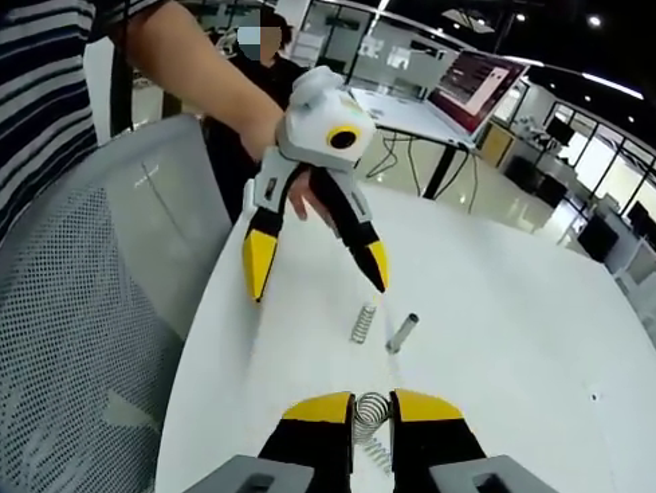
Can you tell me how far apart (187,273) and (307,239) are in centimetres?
17.5

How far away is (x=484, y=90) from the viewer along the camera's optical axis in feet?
1.71

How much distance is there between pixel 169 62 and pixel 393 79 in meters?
5.20

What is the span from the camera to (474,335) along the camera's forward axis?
329mm

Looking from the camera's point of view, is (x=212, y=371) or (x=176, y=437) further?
(x=212, y=371)

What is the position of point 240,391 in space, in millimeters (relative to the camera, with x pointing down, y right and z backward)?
(126, -81, -221)

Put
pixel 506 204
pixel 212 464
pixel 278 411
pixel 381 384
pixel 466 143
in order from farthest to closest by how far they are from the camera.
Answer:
pixel 506 204, pixel 466 143, pixel 381 384, pixel 278 411, pixel 212 464

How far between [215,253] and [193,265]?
0.05 metres

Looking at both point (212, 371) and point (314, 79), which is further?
point (212, 371)

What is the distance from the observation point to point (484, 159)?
4.30 m

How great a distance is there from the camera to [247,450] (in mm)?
180

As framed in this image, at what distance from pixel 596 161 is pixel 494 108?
5379mm

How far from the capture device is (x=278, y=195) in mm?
220

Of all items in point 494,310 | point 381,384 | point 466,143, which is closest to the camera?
point 381,384

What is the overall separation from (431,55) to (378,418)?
568.2 centimetres

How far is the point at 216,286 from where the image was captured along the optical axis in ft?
1.00

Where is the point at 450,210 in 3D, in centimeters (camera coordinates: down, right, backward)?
(-8.8, 27.7, -60.8)

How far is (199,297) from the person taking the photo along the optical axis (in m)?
0.32

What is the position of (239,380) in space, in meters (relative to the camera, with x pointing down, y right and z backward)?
(0.119, -0.084, -0.229)

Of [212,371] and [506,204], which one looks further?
[506,204]

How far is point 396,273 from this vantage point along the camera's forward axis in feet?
1.29

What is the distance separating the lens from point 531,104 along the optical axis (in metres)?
4.05

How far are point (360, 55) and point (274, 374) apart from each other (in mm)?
5374
